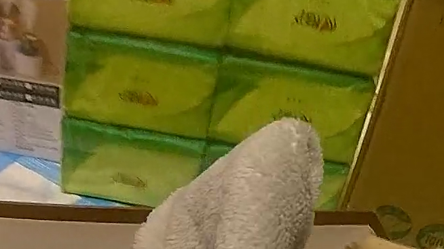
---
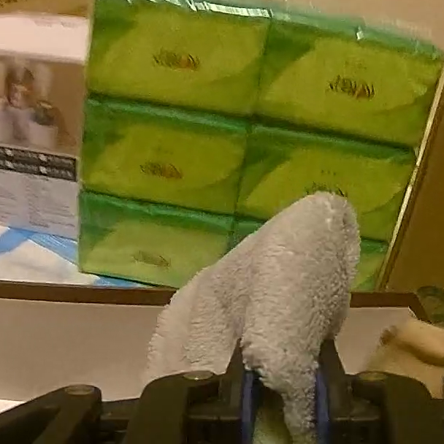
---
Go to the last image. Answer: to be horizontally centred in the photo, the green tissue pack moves right.
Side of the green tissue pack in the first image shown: left.
